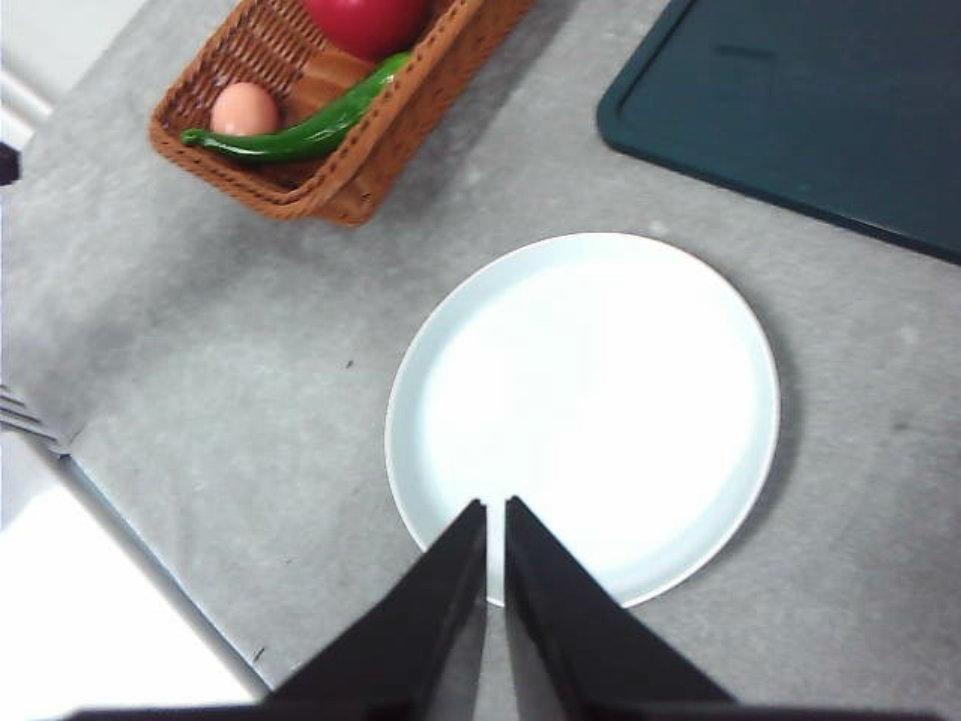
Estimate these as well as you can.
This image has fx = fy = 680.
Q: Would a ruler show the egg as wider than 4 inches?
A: No
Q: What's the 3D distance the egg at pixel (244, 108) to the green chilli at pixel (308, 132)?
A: 2.3 inches
